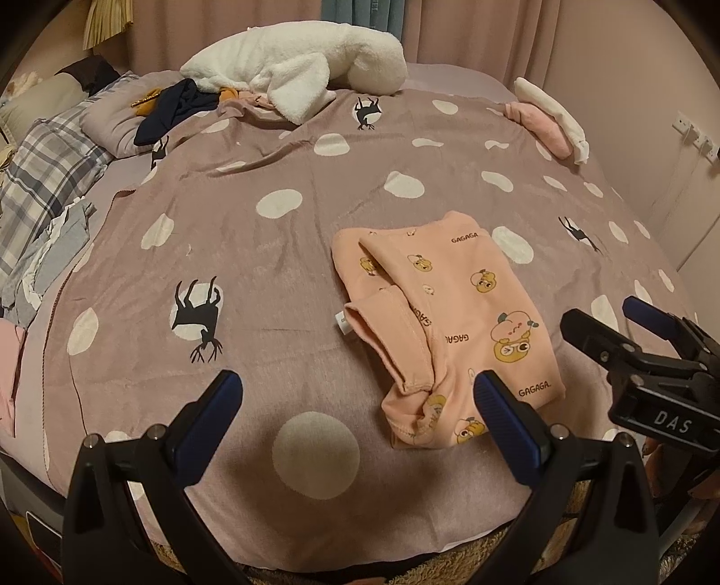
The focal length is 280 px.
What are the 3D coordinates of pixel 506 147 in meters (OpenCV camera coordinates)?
(0.346, -0.351, 0.526)

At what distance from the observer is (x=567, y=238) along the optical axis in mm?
364

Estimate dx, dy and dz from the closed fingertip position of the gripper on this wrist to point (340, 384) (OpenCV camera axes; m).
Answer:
(-0.016, 0.037, 0.084)

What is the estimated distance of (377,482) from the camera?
0.567ft

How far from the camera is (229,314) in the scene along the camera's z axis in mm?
250

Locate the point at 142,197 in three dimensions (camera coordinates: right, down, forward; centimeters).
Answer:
(-38.1, -16.9, 34.7)

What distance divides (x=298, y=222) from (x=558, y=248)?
38.6 centimetres

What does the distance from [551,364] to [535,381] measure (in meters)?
0.027

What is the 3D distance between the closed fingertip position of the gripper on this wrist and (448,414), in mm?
87

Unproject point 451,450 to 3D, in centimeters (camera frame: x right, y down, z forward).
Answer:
(7.2, 12.5, 18.7)

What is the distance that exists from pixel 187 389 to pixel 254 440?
0.257ft

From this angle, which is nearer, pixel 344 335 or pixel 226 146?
pixel 344 335

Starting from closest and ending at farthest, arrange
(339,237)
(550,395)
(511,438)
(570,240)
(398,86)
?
(511,438), (550,395), (339,237), (570,240), (398,86)

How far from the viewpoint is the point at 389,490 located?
16.9cm

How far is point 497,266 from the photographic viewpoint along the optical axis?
259mm

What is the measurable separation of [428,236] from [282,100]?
0.471 meters

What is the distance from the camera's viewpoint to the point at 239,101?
46.3 cm

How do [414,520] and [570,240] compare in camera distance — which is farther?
[570,240]

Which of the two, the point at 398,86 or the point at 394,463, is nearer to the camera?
the point at 394,463

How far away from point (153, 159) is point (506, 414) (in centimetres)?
66.5

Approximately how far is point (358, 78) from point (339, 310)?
1.907 feet

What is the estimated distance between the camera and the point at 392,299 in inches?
7.95

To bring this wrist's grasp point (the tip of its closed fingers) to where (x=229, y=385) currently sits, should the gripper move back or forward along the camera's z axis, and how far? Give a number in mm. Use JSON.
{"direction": "back", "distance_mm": 31}

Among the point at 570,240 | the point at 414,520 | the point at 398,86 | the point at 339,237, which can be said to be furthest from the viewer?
the point at 398,86

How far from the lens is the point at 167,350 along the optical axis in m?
0.221

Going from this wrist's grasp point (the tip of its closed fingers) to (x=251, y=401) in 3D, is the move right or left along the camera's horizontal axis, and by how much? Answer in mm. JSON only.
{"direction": "left", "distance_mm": 90}

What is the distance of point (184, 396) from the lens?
0.196 metres
